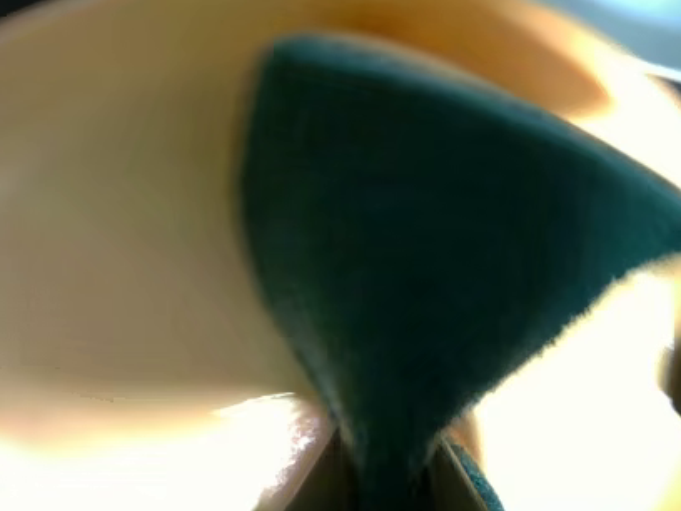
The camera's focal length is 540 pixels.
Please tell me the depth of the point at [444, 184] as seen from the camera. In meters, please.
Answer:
Depth: 0.107 m.
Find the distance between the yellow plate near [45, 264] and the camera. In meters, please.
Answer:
Somewhere near 0.103 m.
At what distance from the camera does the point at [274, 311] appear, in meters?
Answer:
Roughly 0.110 m from the viewpoint.
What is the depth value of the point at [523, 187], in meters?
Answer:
I'd estimate 0.110 m.
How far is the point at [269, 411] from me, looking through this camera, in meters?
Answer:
That's 0.115 m.
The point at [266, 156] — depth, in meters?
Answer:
Roughly 0.102 m.
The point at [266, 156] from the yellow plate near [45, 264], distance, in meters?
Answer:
Around 0.045 m.
